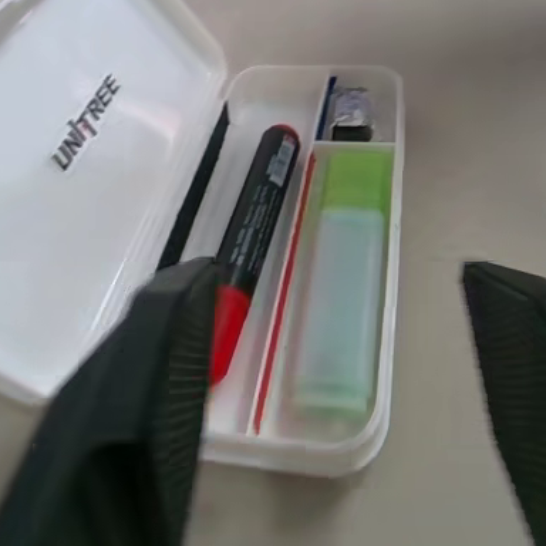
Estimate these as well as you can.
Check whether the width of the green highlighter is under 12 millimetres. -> Nope
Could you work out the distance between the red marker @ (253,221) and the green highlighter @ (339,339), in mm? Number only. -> 56
